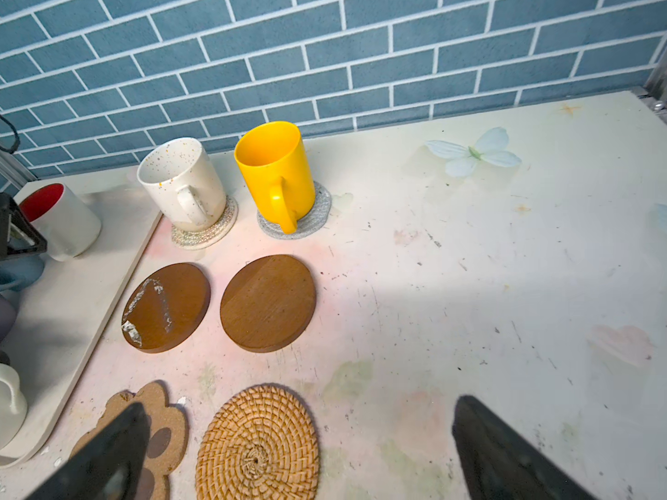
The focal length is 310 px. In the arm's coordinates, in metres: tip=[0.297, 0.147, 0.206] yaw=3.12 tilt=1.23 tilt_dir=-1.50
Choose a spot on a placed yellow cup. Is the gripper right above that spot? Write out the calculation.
Placed yellow cup: at (276, 168)
Spot straight below the gripper: (364, 492)
Offset right in the image ≈ -0.044 m
Offset up in the image ≈ 0.255 m
Image right, in the arm's axes = (cos(yaw), sin(yaw)) = (cos(3.12), sin(3.12)) = (-1.000, 0.022)
Image up, in the arm's axes = (-sin(yaw), cos(yaw)) = (-0.022, -1.000)
Move = offset right × image right + offset up × image up = -0.044 × (-1.000, 0.022) + 0.255 × (-0.022, -1.000) = (0.038, -0.256) m
New position = tip + move = (0.297, 0.147) + (0.038, -0.256) = (0.335, -0.109) m
Length of the move = √(0.038² + (-0.256)²) = 0.259 m
Lined up (within 0.02 m)? 0.259 ≥ 0.02, so no
